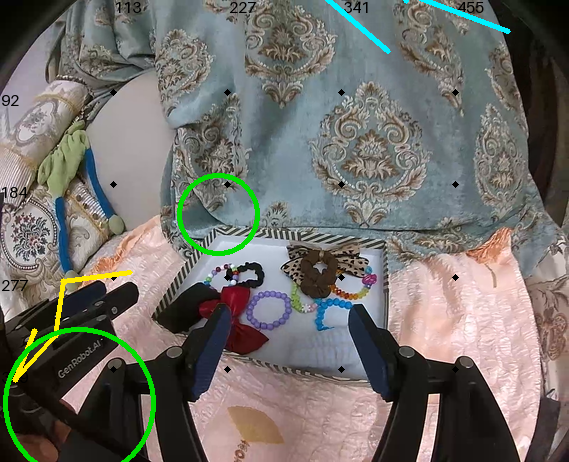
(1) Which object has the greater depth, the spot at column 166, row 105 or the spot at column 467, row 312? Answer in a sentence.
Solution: Between the spot at column 467, row 312 and the spot at column 166, row 105, the one that lies farther from the camera is the spot at column 166, row 105.
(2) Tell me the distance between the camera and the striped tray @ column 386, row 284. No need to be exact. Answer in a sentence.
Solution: The camera is separated from the striped tray @ column 386, row 284 by 28 cm.
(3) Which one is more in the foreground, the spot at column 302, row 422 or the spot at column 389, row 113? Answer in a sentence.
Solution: In the depth comparison of the spot at column 302, row 422 and the spot at column 389, row 113, the closer one is the spot at column 302, row 422.
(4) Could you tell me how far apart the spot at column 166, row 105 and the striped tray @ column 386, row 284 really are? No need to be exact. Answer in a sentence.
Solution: Taking depth into account, the spot at column 166, row 105 and the striped tray @ column 386, row 284 are 54 cm apart.
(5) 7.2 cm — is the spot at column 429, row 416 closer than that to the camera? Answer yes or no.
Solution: No
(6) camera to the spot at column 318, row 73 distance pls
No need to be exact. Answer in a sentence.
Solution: The image puts the spot at column 318, row 73 at a depth of 30 cm.
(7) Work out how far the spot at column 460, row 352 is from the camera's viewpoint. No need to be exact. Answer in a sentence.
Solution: In this image, the depth of the spot at column 460, row 352 is roughly 20 cm.
